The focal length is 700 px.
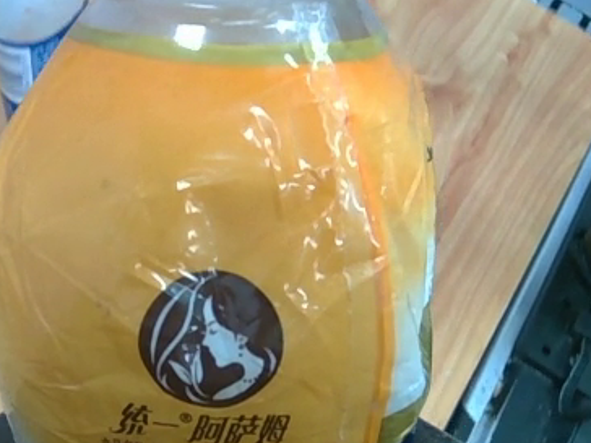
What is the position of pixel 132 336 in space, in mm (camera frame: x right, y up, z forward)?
(-16, -11, 65)

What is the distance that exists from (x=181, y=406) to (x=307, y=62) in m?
0.035

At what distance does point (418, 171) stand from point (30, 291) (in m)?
0.041

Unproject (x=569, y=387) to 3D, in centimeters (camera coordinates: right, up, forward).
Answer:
(16.0, -9.9, 42.5)

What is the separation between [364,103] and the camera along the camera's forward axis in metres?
0.069

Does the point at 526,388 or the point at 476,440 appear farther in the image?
the point at 526,388

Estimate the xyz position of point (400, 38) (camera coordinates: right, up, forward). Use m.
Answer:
(0.077, 0.138, 0.561)

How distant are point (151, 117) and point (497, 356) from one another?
1.321ft

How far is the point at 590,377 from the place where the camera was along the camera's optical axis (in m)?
0.432

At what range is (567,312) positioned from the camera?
45.6 cm

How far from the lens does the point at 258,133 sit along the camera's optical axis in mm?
65

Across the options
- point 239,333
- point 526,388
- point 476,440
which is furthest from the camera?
point 526,388

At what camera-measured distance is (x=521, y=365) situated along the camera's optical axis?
43.4 centimetres

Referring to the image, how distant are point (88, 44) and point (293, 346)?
3.7 centimetres

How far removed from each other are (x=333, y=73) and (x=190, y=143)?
0.015m

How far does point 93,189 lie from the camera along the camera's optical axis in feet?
0.214

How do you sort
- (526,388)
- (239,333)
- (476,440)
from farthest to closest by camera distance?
(526,388) → (476,440) → (239,333)

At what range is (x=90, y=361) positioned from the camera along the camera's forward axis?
66 millimetres

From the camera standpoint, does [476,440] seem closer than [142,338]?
No

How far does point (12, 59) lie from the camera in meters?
0.286

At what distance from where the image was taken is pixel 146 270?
64 millimetres

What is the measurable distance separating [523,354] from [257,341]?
402mm

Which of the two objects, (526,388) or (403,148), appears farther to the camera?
(526,388)
